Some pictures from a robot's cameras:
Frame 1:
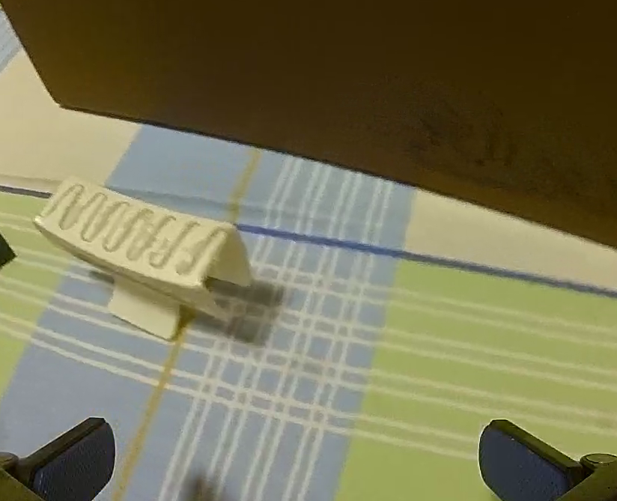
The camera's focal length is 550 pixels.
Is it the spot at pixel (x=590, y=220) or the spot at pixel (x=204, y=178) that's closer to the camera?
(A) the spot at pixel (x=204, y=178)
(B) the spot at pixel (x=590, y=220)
B
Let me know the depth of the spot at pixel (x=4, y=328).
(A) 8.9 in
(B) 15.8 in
A
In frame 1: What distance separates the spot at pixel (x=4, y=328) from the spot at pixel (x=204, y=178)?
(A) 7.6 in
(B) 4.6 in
B
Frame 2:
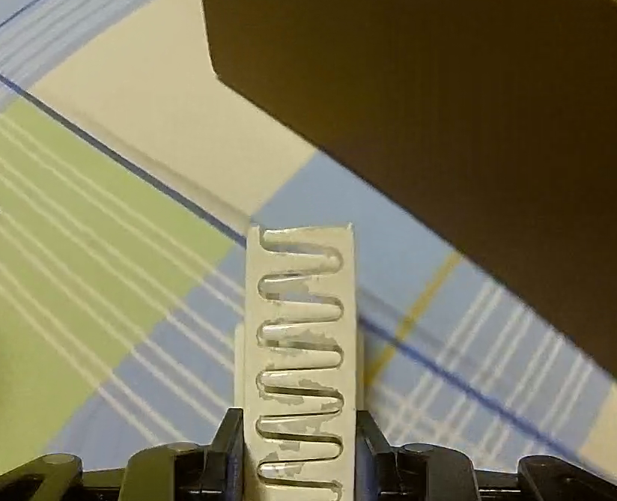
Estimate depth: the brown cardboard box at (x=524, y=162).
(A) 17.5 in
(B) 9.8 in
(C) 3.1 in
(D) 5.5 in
D
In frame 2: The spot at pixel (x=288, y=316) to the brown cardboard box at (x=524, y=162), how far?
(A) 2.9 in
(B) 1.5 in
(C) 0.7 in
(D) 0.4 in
A
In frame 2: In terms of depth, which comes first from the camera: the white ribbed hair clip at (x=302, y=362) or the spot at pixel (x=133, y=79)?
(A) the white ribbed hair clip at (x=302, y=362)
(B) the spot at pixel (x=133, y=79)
A
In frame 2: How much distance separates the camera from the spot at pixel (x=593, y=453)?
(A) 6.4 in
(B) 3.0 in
A
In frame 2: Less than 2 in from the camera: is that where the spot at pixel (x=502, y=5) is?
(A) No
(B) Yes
A
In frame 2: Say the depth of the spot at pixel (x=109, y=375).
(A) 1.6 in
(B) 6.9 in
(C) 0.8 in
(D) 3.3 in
B
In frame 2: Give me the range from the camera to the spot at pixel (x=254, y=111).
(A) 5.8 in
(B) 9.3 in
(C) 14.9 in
B
